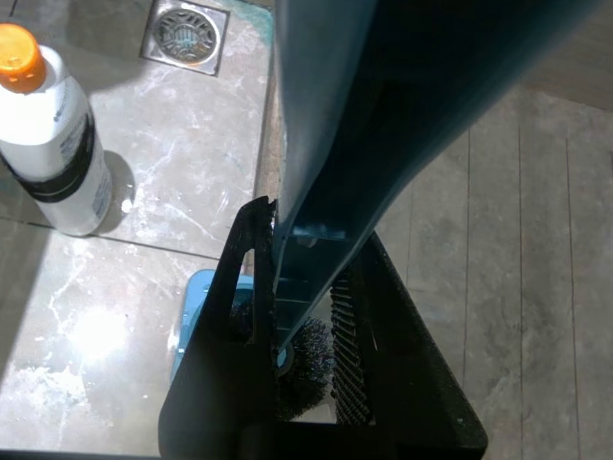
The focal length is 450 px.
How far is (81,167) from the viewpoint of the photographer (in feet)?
1.105

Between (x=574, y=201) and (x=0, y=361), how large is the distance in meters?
0.767

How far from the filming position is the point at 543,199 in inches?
26.16

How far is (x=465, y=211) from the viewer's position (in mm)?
618

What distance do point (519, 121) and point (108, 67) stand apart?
588 millimetres

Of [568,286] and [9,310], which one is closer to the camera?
[9,310]

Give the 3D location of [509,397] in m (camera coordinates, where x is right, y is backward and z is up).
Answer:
(0.246, -0.564, -0.206)

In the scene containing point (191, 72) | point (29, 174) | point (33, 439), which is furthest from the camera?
point (191, 72)

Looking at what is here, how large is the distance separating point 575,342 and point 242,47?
1.950 feet

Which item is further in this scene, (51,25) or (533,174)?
(533,174)

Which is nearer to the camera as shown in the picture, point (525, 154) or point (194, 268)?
point (194, 268)

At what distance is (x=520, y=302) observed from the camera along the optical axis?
0.606 metres

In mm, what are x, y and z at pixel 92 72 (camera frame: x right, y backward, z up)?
(-257, -506, 189)

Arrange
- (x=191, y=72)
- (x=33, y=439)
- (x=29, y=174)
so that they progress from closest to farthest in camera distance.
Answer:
1. (x=29, y=174)
2. (x=33, y=439)
3. (x=191, y=72)

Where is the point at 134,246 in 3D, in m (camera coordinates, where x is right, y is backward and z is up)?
(-0.199, -0.489, -0.019)

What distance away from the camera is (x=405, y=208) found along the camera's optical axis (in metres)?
0.599

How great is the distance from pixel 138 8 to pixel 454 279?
53.4 cm

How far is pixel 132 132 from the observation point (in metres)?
0.513

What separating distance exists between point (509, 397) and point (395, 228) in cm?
24.9

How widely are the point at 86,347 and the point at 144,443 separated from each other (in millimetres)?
120

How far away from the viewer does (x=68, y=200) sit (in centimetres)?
35.2

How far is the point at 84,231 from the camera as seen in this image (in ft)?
1.469

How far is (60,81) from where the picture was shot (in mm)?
270
